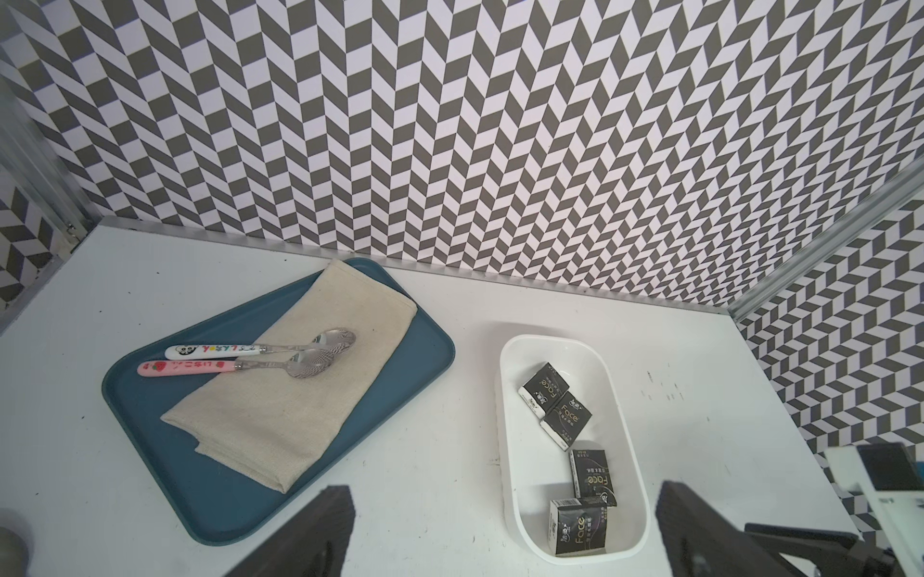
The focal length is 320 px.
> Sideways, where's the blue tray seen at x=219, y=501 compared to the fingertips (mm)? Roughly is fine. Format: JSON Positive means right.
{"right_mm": -249}
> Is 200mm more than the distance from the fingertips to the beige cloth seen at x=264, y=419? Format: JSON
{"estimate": false}
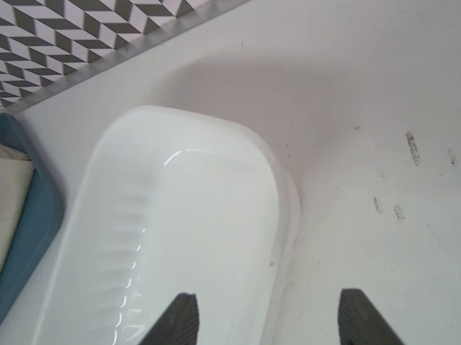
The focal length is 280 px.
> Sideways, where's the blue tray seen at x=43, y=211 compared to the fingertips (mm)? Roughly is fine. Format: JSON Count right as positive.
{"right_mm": -230}
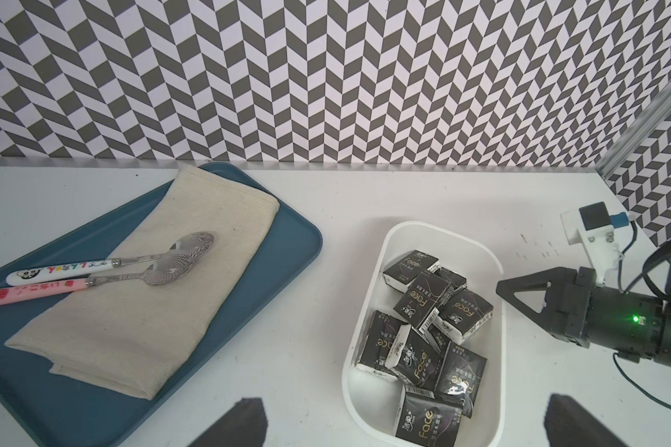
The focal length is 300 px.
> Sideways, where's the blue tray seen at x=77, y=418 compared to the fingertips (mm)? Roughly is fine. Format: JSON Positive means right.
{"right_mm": -280}
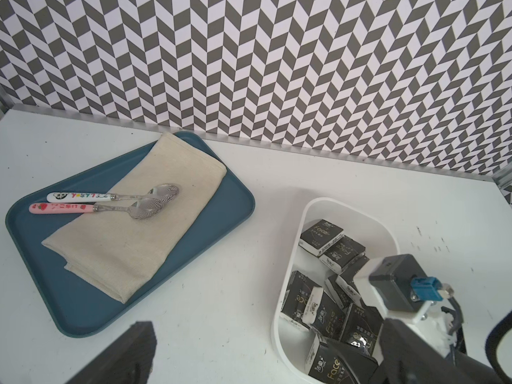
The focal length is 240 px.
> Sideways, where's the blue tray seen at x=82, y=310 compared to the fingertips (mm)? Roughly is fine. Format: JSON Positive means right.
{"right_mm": -215}
